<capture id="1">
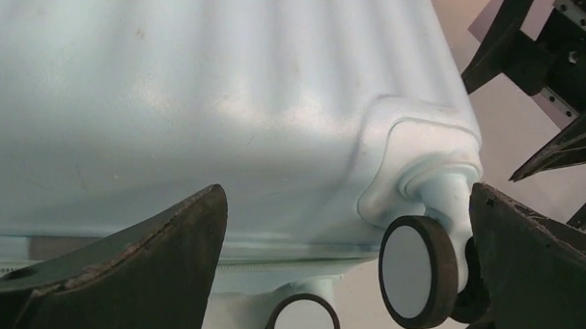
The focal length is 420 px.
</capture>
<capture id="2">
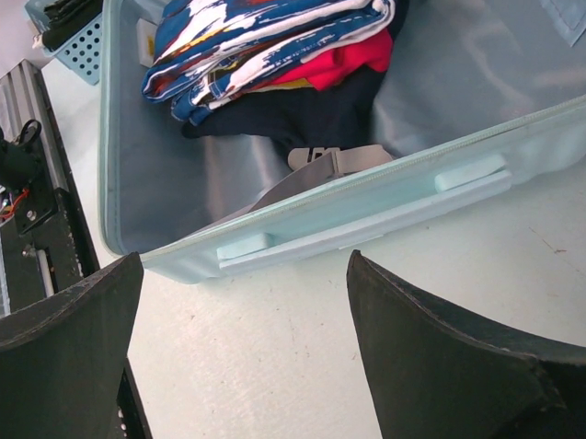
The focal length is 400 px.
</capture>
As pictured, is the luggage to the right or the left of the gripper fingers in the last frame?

Right.

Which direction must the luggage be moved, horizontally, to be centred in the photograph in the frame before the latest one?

Right.

